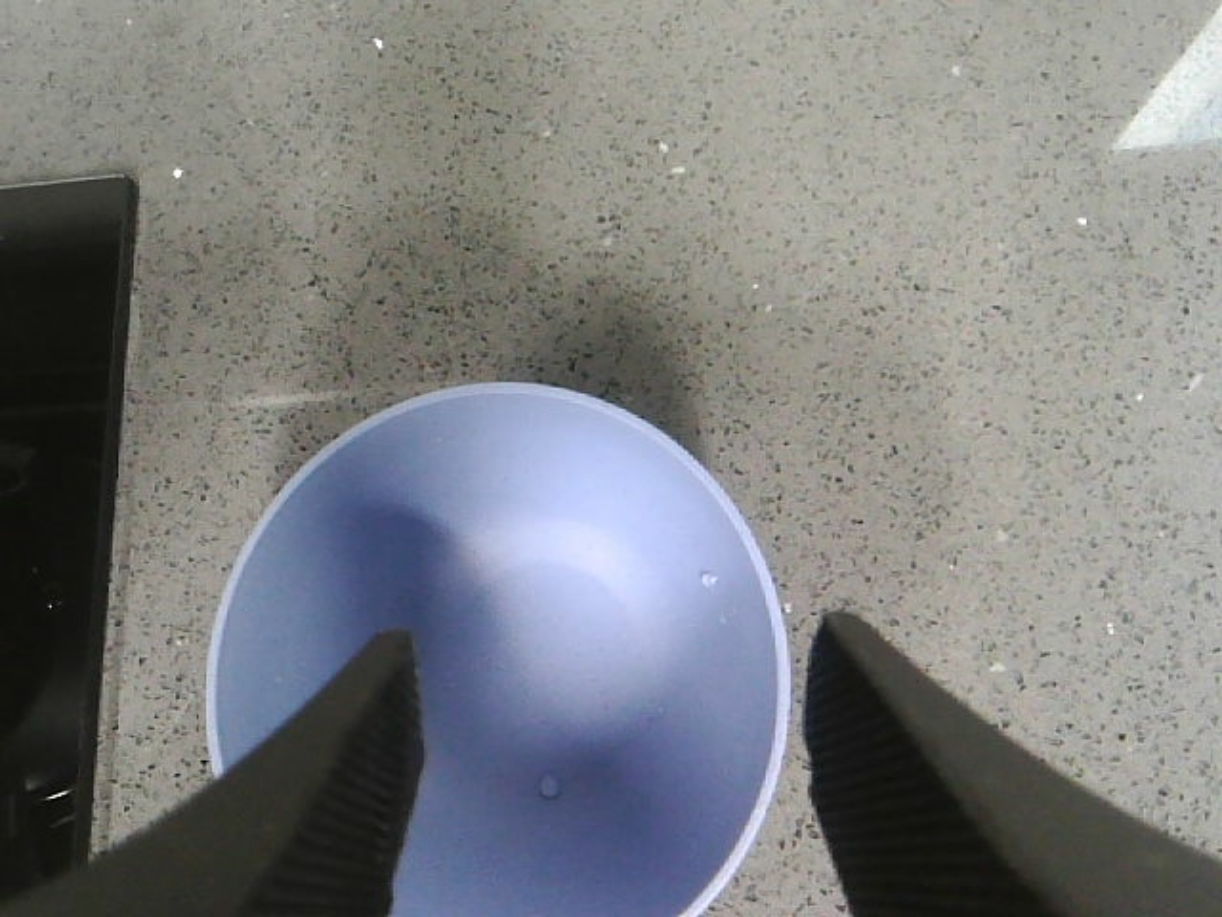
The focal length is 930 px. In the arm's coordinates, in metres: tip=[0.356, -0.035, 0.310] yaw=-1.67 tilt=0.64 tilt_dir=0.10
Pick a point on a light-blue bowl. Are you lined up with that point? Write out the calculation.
Light-blue bowl: pixel (579, 583)
Where the gripper would land if lowered straight down: (703, 691)
Error right in the picture ~ -0.040 m
Error up in the picture ~ 0.034 m
Picture right, in the arm's axes = (cos(yaw), sin(yaw)) = (cos(-1.67), sin(-1.67)) = (-0.099, -0.995)
Picture up, in the arm's axes = (-sin(yaw), cos(yaw)) = (0.995, -0.099)
Move = error right * picture right + error up * picture up = -0.040 * (-0.099, -0.995) + 0.034 * (0.995, -0.099) = (0.038, 0.036) m
Target = tip + move = (0.356, -0.035) + (0.038, 0.036) = (0.394, 0.001) m
Length of the move = sqrt(0.038**2 + 0.036**2) = 0.052 m
Lined up (within 0.02 m)? 0.052 >= 0.02, so no
